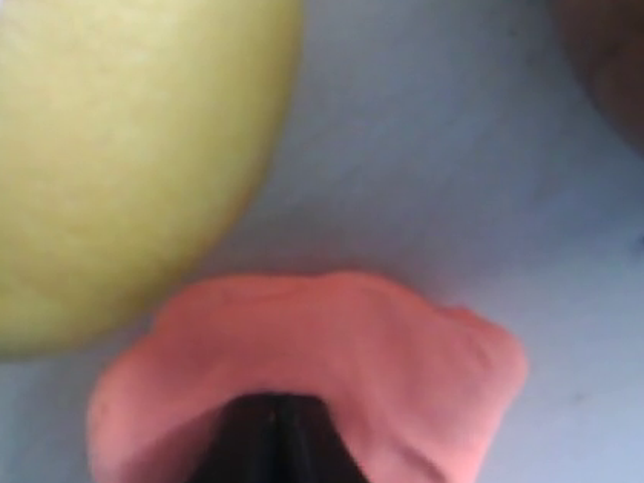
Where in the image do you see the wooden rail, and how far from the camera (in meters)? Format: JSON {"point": null, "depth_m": null}
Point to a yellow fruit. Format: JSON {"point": [49, 149]}
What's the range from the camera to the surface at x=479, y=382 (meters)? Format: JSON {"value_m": 0.116}
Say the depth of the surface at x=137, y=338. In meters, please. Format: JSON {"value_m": 0.117}
